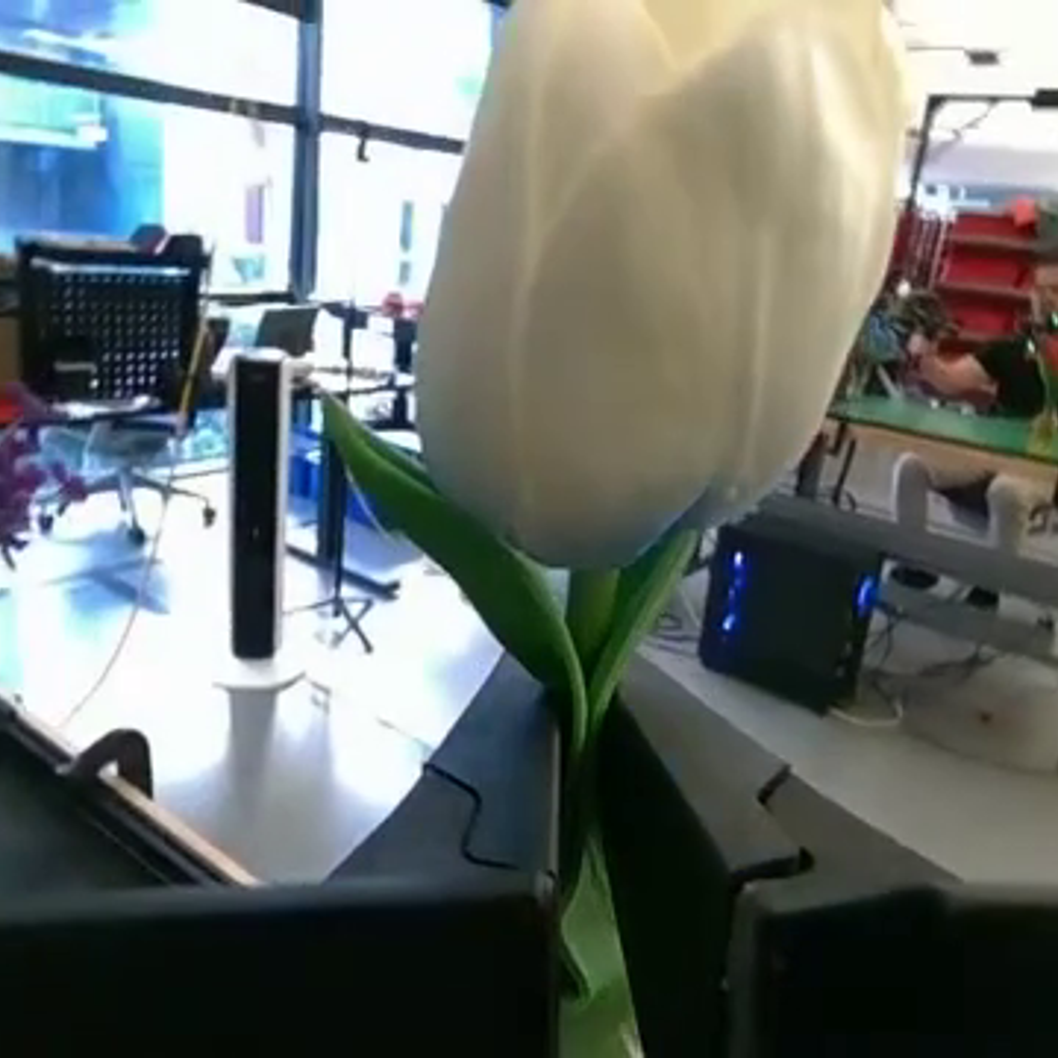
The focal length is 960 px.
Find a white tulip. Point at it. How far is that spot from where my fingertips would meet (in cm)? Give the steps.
Where the fingertips would meet: pixel (603, 694), depth: about 10.9 cm
White tulip: pixel (656, 265), depth: about 7.8 cm
Ahead = object depth - fingertip depth = 7.8 - 10.9 = -3.1 cm
Right of the fingertips: about 0.1 cm
Down from the fingertips: about -4.0 cm
Distance = sqrt(ahead^2 + right^2 + down^2) = sqrt((-3.1)^2 + 0.1^2 + (-4.0)^2) = 5.1 cm
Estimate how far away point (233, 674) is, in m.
2.87
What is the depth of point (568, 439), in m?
0.08
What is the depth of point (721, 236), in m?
0.08
